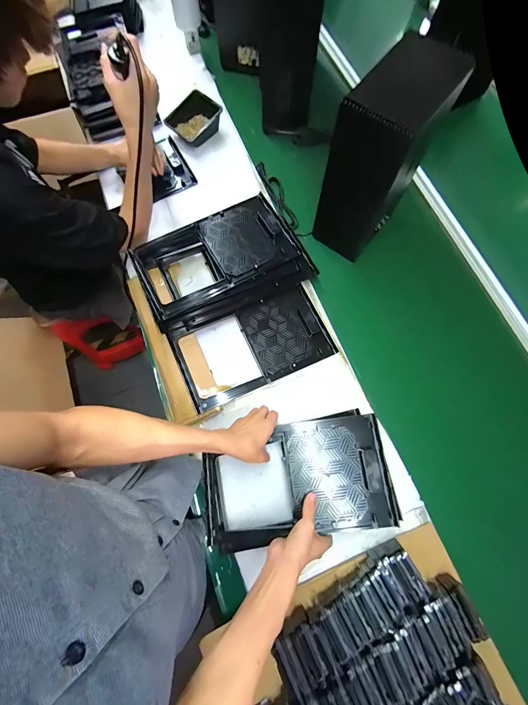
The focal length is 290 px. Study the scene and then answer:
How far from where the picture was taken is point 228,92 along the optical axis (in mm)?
986

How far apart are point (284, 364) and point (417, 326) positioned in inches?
13.31

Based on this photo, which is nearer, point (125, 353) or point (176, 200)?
point (176, 200)

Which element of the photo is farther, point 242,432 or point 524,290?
point 524,290

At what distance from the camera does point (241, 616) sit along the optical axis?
39.7 centimetres

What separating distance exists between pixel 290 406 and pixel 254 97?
0.960 meters

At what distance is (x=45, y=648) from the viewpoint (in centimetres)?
17.4

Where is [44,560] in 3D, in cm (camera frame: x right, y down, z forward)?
(-14.9, 14.1, 19.8)

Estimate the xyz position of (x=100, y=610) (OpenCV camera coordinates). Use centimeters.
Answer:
(-11.8, 18.6, 21.1)

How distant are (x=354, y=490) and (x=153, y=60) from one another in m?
1.440

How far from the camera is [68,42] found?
94.6 centimetres

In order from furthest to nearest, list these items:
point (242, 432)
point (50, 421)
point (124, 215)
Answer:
point (124, 215) → point (242, 432) → point (50, 421)

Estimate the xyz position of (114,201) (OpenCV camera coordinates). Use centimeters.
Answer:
(-44.1, -44.5, 86.4)

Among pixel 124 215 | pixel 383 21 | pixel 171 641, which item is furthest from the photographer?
pixel 383 21

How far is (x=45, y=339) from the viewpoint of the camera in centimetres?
128.7

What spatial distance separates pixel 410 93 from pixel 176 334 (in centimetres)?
62.5

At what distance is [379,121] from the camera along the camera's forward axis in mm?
464

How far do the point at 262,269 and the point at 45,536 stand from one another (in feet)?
1.861

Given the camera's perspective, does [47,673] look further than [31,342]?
No

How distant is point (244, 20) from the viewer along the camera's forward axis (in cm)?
90.0

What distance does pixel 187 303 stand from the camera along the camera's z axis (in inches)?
24.73

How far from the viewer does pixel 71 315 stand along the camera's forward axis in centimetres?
98.8

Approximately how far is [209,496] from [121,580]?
0.333 meters
